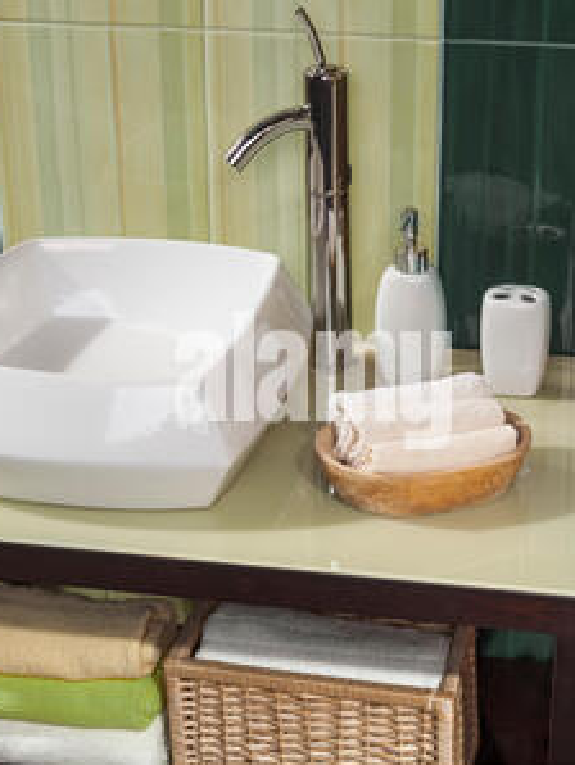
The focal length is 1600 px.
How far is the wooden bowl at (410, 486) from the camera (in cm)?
161.7
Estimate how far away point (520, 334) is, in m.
1.837
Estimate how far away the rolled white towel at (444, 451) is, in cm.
161.0
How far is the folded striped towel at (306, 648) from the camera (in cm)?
173.7
